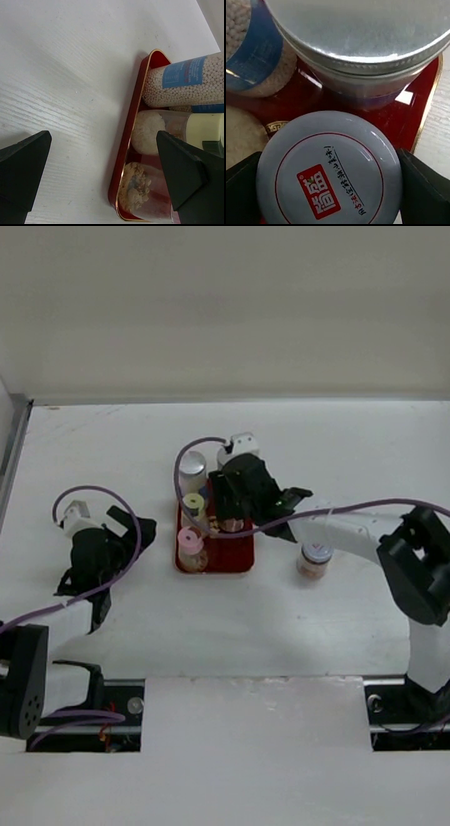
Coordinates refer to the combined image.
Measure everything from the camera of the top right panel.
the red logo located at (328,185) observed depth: 11.9 centimeters
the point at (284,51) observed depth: 19.1 centimeters
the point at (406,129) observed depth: 21.7 centimeters
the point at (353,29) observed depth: 7.5 centimeters
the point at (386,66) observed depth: 7.9 centimeters
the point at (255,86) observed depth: 18.6 centimeters
